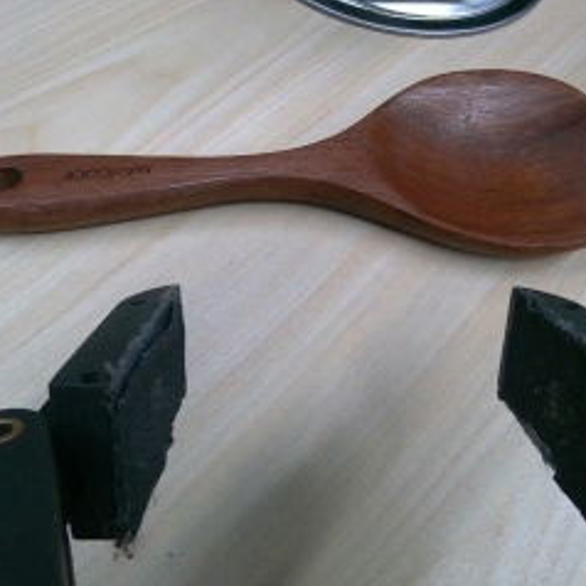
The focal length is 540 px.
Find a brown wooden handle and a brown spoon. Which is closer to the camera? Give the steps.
Brown wooden handle: at (16, 193), depth ≈ 15.0 cm
Brown spoon: at (488, 163), depth ≈ 18.2 cm
Depths: 15.0 < 18.2
Closer: brown wooden handle
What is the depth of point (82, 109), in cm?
18.4
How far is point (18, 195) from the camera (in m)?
0.15
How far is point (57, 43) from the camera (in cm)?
19.8
